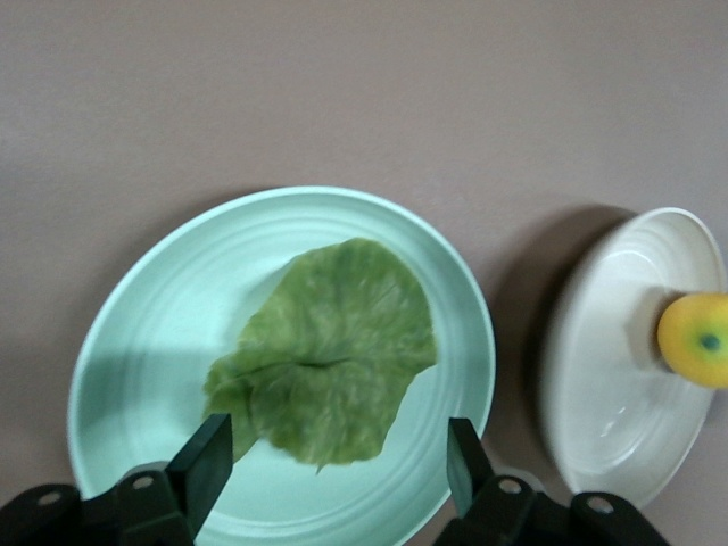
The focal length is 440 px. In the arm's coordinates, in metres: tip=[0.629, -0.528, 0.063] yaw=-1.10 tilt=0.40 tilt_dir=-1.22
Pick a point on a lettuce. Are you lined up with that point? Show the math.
Lettuce: at (322, 369)
Where the gripper would land: (305, 394)
Error right in the picture ≈ 0.010 m
Error up in the picture ≈ 0.011 m
Picture right, in the arm's axes = (cos(yaw), sin(yaw)) = (cos(-1.10), sin(-1.10)) = (0.454, -0.891)
Picture up, in the arm's axes = (-sin(yaw), cos(yaw)) = (0.891, 0.454)
Move = error right · picture right + error up · picture up = 0.010 · (0.454, -0.891) + 0.011 · (0.891, 0.454) = (0.014, -0.004) m
Goal = tip + move = (0.629, -0.528) + (0.014, -0.004) = (0.643, -0.532) m
Distance to move = √(0.014² + (-0.004)²) = 0.015 m
Lined up (within 0.02 m)? 0.015 < 0.02, so yes
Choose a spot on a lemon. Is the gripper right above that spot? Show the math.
Lemon: at (694, 323)
Where the gripper would land: (305, 394)
Error right in the picture ≈ 0.260 m
Error up in the picture ≈ 0.010 m
Picture right, in the arm's axes = (cos(yaw), sin(yaw)) = (cos(-1.10), sin(-1.10)) = (0.454, -0.891)
Picture up, in the arm's axes = (-sin(yaw), cos(yaw)) = (0.891, 0.454)
Move = error right · picture right + error up · picture up = 0.260 · (0.454, -0.891) + 0.010 · (0.891, 0.454) = (0.127, -0.227) m
Goal = tip + move = (0.629, -0.528) + (0.127, -0.227) = (0.756, -0.755) m
Distance to move = √(0.127² + (-0.227)²) = 0.260 m
Lined up (within 0.02 m)? 0.260 ≥ 0.02, so no
